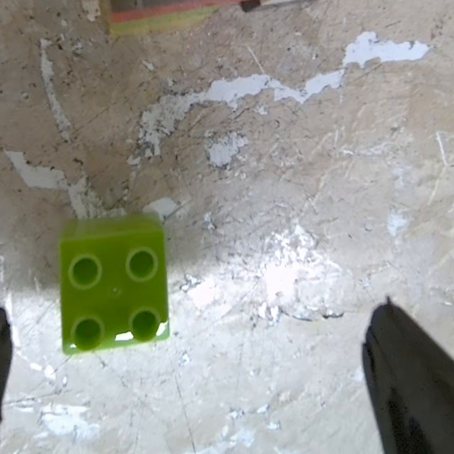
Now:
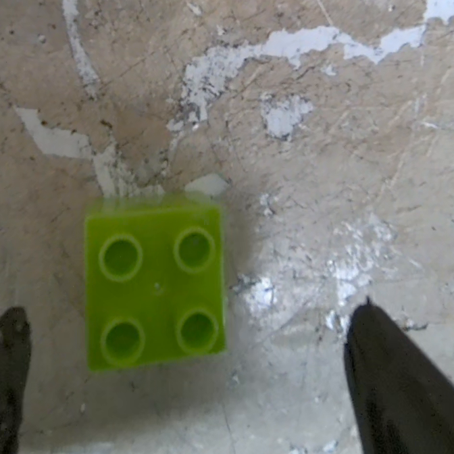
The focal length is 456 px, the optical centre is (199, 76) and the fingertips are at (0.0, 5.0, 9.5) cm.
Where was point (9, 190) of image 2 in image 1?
[3, 216]
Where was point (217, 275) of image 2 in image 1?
[163, 282]
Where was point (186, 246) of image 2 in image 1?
[135, 262]
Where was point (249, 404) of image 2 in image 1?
[197, 377]
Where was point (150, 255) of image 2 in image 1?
[108, 269]
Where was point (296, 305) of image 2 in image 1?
[235, 299]
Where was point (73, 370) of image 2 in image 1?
[55, 353]
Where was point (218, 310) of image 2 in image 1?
[163, 308]
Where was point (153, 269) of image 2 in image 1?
[110, 279]
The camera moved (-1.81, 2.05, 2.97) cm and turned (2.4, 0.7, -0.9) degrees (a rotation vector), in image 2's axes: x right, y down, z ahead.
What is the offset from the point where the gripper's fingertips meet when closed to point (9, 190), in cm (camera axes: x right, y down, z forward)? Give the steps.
Same point in image 1: (3, 216)
Lens distortion: small, but non-square pixels can throw off triangulation
Depth by eye ≈ 11.6 cm
Right of the camera ≈ -4.8 cm
Down from the camera ≈ 2.7 cm
Offset = (right, down, depth) − fingertips = (-4.8, 2.7, 11.6) − (0.0, 5.0, 9.5) = (-4.8, -2.3, 2.1) cm
Would closing now pinch that exact spot? no
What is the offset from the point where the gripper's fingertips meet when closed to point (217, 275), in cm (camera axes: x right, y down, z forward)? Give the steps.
Same point in image 1: (163, 282)
Lens distortion: small
Corrected for the turn = (163, 282) rotated by (-2.4, -0.7, 0.9) degrees = (153, 305)
Shift in x = 153 − 217 = -64 px
Pixels from centre = 153 − 199 = -46 px
Depth = (focal length × move right − pixels from centre × move ahead) / shift = (456 × (-1.81) − (-46) × 2.97) / (-64) = (-825.36 − (-136.62)) / (-64) = -688.74 / (-64) = 10.8 cm
Right of the camera ≈ 0.4 cm
Down from the camera ≈ 4.4 cm
Offset = (right, down, depth) − fingertips = (0.4, 4.4, 10.8) − (0.0, 5.0, 9.5) = (0.4, -0.6, 1.3) cm
Would closing now pinch that exact spot? maybe
